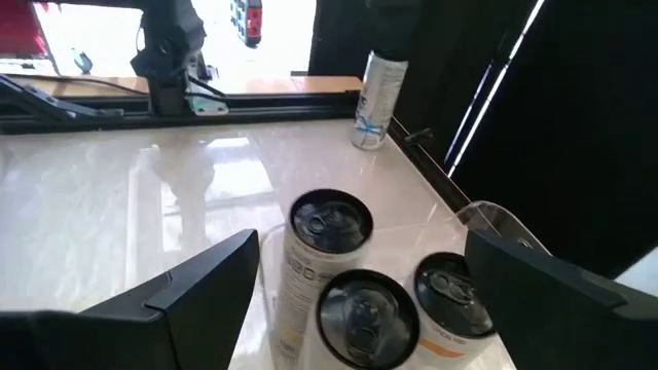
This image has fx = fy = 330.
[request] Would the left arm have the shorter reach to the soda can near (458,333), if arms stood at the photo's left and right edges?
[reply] No.
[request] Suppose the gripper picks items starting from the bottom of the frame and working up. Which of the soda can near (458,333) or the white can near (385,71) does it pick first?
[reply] The soda can.
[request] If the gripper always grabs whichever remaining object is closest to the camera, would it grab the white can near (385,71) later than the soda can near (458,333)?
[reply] Yes.
